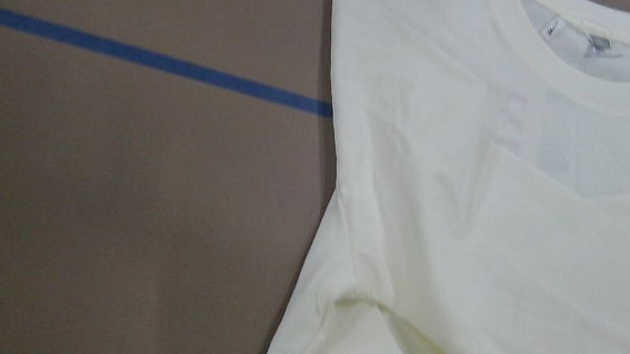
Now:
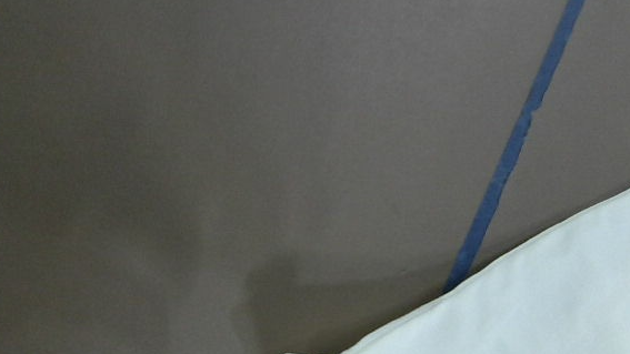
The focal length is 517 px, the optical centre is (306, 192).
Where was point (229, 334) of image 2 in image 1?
out of view
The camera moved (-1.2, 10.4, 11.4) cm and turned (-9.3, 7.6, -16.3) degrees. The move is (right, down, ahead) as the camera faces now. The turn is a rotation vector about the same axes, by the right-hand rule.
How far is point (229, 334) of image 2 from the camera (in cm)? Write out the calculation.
In image 1: out of view, so can't triangulate
Depth ≈ 20.8 cm
